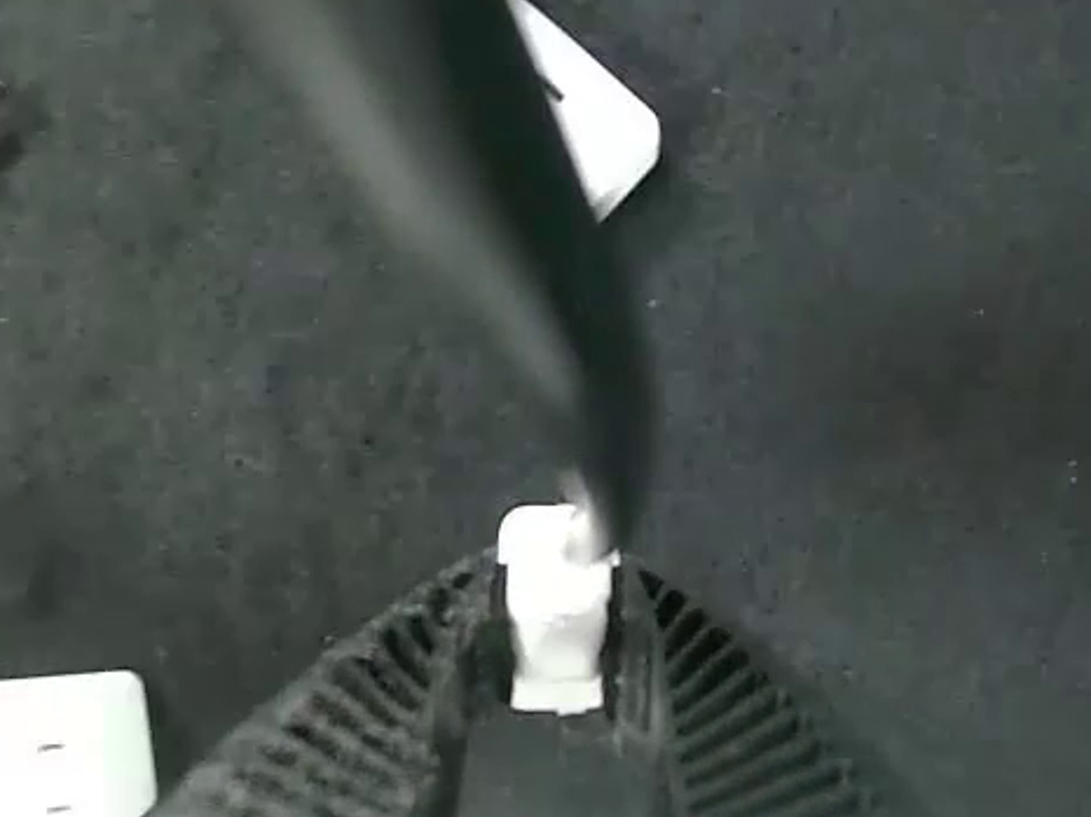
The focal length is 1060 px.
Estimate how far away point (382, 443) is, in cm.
21.2
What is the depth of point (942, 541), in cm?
21.0
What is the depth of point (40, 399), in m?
0.214
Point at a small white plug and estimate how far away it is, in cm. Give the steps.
Pixel: (560, 616)
Edge pixels: (506, 608), (607, 608)
Apparent size = 607 − 506 = 101 px
True size ≈ 1.2 cm
Depth = focal length × true size / apparent size = 1060 × 1.2 / 101 = 12.6 cm
